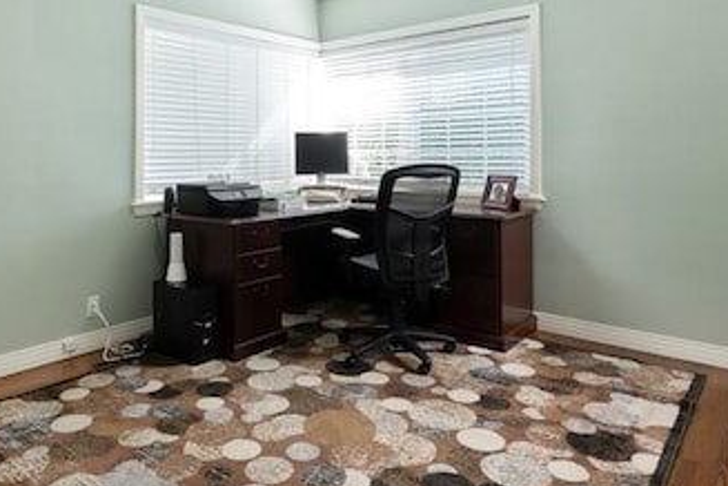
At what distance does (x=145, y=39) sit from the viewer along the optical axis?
353 cm

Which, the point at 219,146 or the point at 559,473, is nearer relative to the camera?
the point at 559,473

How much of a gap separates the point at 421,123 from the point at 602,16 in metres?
1.36

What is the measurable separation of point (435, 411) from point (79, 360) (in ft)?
6.23

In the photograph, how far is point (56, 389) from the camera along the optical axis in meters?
2.90

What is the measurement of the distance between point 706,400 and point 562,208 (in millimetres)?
1278

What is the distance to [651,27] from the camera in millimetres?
3509

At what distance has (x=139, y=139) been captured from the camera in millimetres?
3524

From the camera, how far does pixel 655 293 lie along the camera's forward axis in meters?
3.71

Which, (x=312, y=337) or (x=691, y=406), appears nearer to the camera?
(x=691, y=406)

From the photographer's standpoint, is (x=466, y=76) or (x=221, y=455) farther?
(x=466, y=76)

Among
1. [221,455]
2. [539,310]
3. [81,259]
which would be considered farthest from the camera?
[539,310]

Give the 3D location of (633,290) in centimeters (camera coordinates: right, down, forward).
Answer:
(151, 24, 378)

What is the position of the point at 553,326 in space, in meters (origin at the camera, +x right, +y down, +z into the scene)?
(1.14, 0.48, 4.06)

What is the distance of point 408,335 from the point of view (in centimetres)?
347

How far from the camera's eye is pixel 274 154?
466 cm

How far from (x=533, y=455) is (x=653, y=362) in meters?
1.41

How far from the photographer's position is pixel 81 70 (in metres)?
3.19

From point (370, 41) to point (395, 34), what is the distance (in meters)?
0.24

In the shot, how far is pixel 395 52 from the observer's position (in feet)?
14.8

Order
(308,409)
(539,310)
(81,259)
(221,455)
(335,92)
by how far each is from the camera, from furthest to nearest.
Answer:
1. (335,92)
2. (539,310)
3. (81,259)
4. (308,409)
5. (221,455)

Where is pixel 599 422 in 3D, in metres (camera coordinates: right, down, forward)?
(0.96, 0.71, 2.82)

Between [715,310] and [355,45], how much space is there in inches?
114
